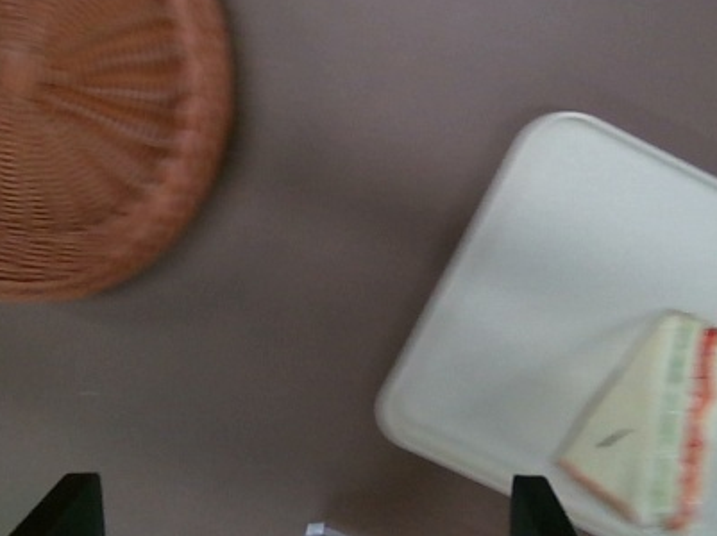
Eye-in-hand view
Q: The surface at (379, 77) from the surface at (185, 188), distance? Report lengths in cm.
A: approx. 14.2 centimeters
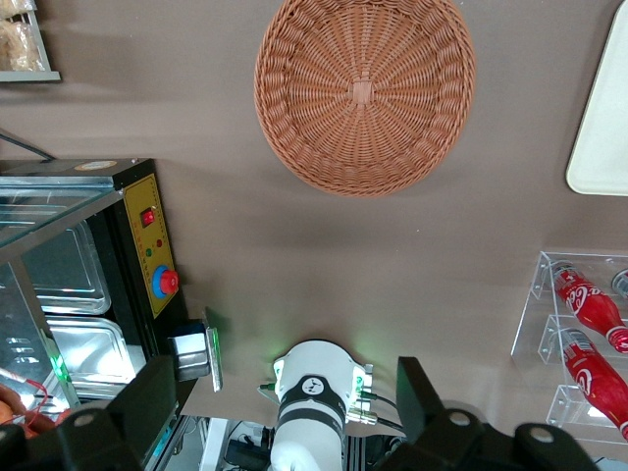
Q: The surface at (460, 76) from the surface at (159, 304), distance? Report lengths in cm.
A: approx. 59.0 centimeters
